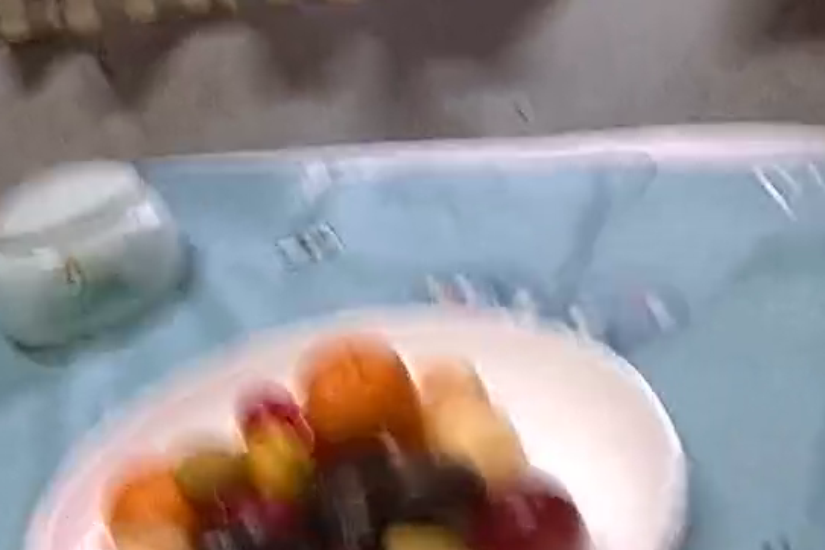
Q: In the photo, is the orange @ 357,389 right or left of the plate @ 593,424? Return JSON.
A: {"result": "left"}
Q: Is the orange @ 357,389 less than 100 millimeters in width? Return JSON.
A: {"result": true}
